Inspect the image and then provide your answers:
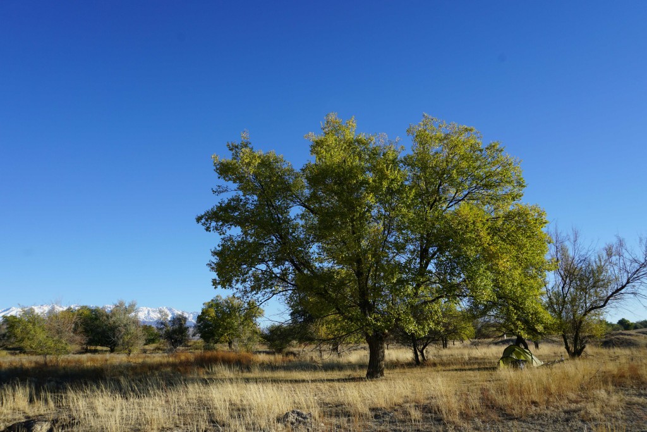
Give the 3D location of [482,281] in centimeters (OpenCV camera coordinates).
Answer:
(618, 253, 1480)

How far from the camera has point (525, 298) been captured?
15.8m

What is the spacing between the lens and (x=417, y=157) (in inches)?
731

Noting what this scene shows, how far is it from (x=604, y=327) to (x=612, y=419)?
830 inches

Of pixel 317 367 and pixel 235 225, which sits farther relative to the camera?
pixel 317 367

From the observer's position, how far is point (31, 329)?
99.0 ft

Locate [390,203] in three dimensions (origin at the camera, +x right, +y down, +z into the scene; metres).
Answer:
(2.91, -0.55, 16.62)

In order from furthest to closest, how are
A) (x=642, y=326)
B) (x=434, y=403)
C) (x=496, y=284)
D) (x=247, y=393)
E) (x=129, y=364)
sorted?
1. (x=642, y=326)
2. (x=129, y=364)
3. (x=496, y=284)
4. (x=247, y=393)
5. (x=434, y=403)

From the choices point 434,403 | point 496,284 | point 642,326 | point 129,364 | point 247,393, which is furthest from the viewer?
point 642,326

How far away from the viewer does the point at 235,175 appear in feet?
60.4

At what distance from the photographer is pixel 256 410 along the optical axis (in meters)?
10.0

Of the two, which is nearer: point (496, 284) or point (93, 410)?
point (93, 410)

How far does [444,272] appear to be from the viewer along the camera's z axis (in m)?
16.0

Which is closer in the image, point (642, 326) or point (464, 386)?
point (464, 386)

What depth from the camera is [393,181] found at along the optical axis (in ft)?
55.1

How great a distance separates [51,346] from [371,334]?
28.3 metres

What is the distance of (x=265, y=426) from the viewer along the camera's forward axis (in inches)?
340

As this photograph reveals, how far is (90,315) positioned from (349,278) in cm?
6258

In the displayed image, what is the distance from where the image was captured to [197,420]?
986 cm

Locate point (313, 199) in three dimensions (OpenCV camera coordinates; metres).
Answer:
(-0.48, -0.75, 17.38)

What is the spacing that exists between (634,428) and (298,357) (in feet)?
90.9

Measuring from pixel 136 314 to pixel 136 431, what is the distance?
176ft

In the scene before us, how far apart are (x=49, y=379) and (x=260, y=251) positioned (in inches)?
482
